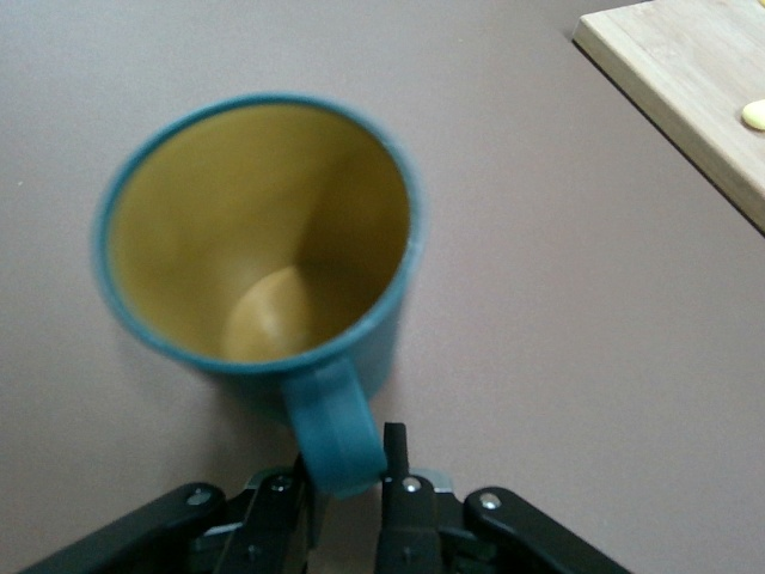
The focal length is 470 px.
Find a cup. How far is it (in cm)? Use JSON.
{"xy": [258, 230], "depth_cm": 17.1}
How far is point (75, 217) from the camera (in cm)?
22.7
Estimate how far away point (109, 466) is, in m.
0.175
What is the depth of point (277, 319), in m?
0.194
